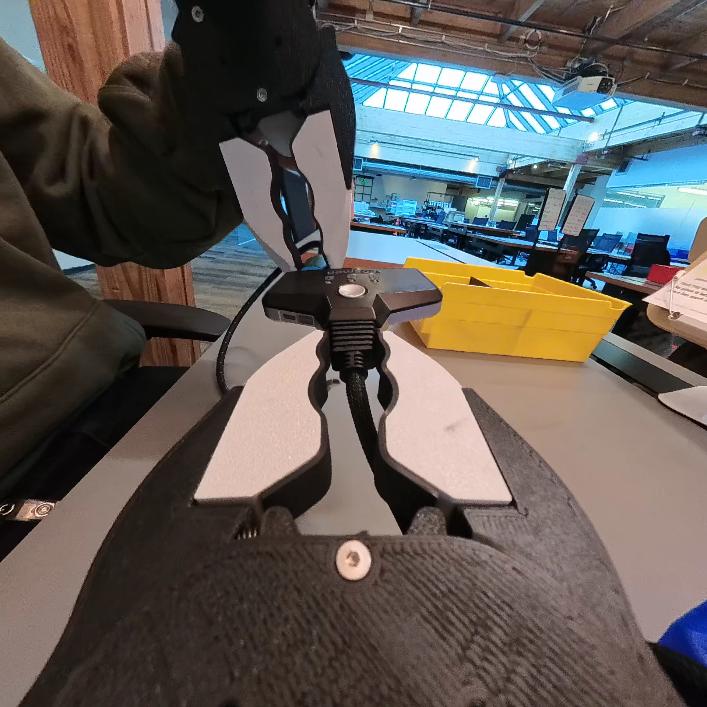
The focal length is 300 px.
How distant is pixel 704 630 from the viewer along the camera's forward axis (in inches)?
4.22

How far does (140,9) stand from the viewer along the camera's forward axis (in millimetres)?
627

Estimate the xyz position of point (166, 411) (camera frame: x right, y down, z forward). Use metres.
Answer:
(-0.158, 0.049, 0.251)

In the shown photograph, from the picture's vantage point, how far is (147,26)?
2.131ft

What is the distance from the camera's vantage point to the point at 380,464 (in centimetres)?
7.4

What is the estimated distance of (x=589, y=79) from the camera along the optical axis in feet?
12.59

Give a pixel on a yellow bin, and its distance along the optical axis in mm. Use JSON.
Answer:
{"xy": [512, 317], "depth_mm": 420}

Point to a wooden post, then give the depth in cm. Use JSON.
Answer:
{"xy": [126, 275], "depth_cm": 79.4}

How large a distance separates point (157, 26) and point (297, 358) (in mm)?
1036

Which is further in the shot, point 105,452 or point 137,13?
point 137,13

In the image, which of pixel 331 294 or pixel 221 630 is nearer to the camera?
pixel 221 630

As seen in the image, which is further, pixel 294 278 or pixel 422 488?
pixel 294 278

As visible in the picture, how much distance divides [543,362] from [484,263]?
2.726ft

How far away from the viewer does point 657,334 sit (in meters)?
2.22

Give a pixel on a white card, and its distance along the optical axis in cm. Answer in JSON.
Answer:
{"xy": [685, 403], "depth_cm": 38.4}

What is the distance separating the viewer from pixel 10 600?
0.13m

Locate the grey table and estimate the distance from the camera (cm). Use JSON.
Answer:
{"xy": [573, 421], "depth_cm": 32.1}

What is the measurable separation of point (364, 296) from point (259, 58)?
0.14m

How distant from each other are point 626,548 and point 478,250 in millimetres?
4975

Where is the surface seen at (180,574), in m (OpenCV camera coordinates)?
(-0.028, 0.036, 0.048)

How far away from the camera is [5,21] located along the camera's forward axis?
7.249ft

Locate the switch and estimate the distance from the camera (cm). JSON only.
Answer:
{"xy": [352, 292], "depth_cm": 15.7}
